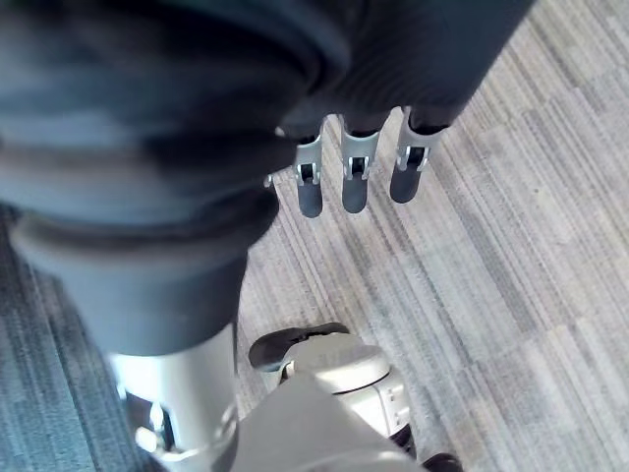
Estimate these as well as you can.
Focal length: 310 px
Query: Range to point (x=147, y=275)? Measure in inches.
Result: 2.6 inches
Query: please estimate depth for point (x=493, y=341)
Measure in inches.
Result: 21.4 inches
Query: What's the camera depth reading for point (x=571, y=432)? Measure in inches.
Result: 20.6 inches
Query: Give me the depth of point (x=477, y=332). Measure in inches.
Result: 21.5 inches
